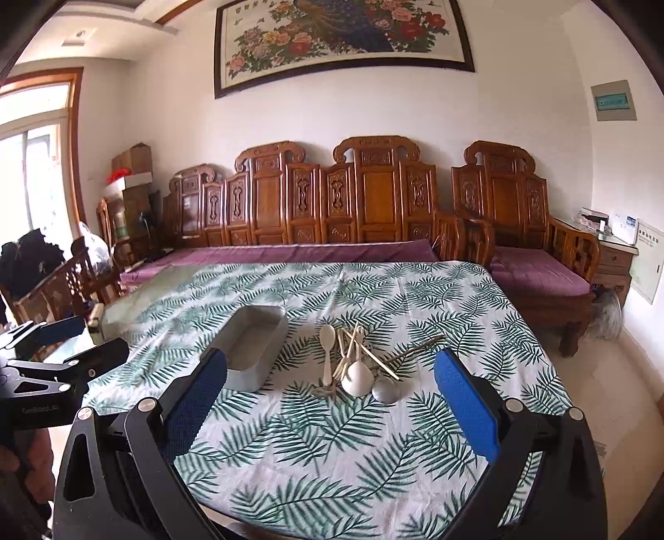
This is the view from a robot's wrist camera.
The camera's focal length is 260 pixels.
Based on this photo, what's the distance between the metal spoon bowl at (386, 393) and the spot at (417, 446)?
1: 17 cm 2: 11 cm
2: 11 cm
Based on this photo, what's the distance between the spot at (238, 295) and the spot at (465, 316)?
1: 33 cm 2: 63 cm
2: 63 cm
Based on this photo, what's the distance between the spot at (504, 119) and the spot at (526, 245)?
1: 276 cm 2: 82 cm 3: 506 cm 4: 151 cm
2: 82 cm
